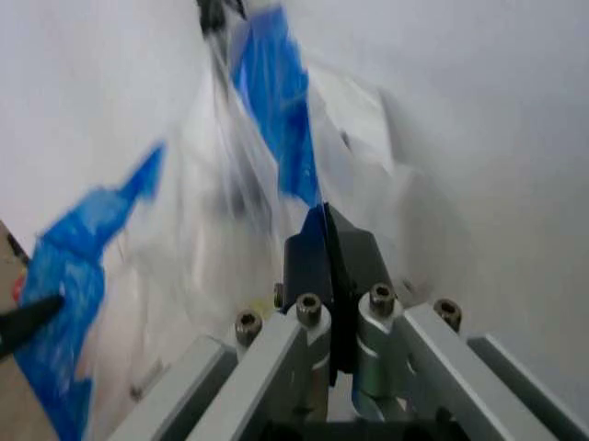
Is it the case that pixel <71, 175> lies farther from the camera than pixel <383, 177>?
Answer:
Yep.
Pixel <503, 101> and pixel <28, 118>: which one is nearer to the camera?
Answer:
Pixel <503, 101>.
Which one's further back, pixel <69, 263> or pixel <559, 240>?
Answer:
Pixel <559, 240>.
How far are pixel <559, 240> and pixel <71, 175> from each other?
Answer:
Roughly 0.728 m.
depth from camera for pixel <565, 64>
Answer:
Roughly 0.246 m.
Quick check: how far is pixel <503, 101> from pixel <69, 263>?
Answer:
Roughly 0.386 m.
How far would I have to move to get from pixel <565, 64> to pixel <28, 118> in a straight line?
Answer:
Roughly 0.748 m.
